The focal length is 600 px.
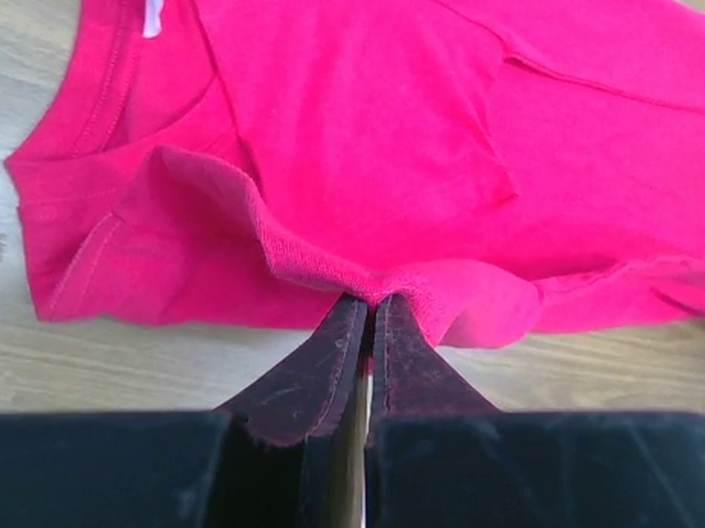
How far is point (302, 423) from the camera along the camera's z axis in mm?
73

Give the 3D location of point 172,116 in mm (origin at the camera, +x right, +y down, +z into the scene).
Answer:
(-85, -70, 286)

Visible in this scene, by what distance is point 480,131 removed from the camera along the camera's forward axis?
0.37 metres

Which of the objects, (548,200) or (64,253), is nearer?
(64,253)

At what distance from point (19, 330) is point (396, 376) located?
22.7 cm

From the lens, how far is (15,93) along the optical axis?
26.3 cm

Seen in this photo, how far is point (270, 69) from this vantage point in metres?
0.31

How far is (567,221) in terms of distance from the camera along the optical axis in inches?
16.15

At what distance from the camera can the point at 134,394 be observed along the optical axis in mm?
285

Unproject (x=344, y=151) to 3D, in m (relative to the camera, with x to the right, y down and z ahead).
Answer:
(-0.004, -0.062, 0.326)

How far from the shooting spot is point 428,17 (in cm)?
35.5

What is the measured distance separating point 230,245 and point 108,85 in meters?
0.09

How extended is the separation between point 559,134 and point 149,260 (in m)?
0.29

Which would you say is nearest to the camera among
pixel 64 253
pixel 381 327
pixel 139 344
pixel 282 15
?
pixel 381 327

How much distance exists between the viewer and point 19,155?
0.856 feet

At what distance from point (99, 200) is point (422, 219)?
0.17 metres

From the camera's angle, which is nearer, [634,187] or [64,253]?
[64,253]

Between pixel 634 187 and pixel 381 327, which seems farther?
pixel 634 187

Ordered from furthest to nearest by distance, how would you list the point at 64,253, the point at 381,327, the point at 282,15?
the point at 282,15
the point at 64,253
the point at 381,327

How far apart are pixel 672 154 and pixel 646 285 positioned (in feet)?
0.42

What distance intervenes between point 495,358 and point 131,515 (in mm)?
372

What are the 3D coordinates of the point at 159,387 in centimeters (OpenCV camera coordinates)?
(-9.0, 5.8, 29.0)

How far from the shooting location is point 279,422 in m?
0.07
